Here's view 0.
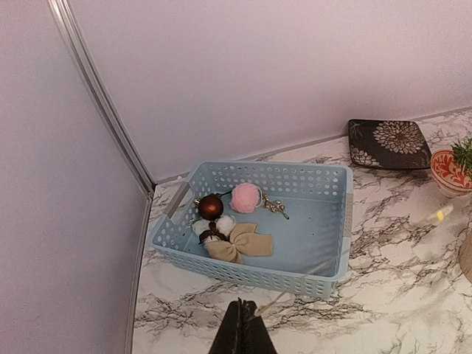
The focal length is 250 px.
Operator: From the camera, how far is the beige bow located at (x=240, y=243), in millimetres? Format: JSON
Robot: {"value_mm": 413}
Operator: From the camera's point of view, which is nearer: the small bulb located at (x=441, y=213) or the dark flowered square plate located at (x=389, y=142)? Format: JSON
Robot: {"value": "small bulb"}
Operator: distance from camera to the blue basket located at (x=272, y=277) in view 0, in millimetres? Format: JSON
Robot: {"value_mm": 298}
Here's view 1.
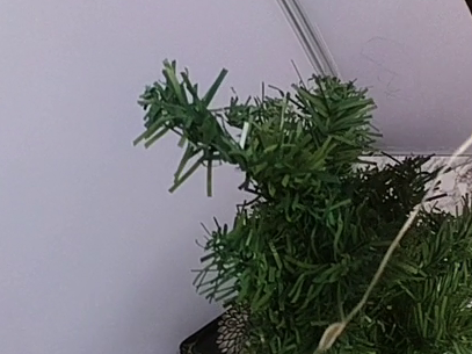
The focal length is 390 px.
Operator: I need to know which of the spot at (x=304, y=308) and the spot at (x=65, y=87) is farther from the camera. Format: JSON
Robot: {"value": "spot at (x=65, y=87)"}
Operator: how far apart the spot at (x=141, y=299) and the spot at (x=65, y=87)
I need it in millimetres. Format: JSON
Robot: {"value_mm": 363}
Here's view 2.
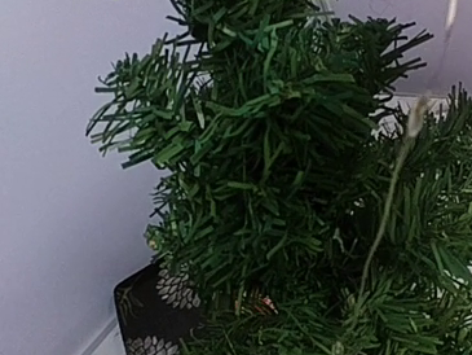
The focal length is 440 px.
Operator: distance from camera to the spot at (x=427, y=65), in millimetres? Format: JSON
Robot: {"value_mm": 769}
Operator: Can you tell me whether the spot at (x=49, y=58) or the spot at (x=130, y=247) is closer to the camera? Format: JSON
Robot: {"value": "spot at (x=49, y=58)"}
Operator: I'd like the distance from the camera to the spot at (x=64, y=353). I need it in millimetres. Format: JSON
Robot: {"value_mm": 610}
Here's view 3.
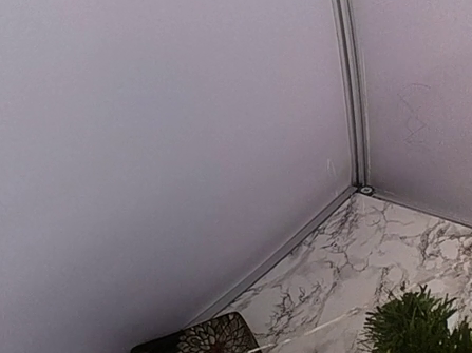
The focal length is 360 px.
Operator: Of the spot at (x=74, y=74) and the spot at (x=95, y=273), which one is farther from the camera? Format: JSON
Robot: {"value": "spot at (x=95, y=273)"}
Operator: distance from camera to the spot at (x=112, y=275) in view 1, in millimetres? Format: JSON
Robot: {"value_mm": 595}
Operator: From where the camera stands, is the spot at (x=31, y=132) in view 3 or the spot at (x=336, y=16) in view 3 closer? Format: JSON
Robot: {"value": "spot at (x=31, y=132) in view 3"}
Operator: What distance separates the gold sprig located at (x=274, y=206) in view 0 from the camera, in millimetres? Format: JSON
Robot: {"value_mm": 462}
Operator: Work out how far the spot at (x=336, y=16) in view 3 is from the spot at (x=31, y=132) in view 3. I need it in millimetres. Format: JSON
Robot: {"value_mm": 603}
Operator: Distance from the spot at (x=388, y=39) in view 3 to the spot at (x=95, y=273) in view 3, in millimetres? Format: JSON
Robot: {"value_mm": 665}
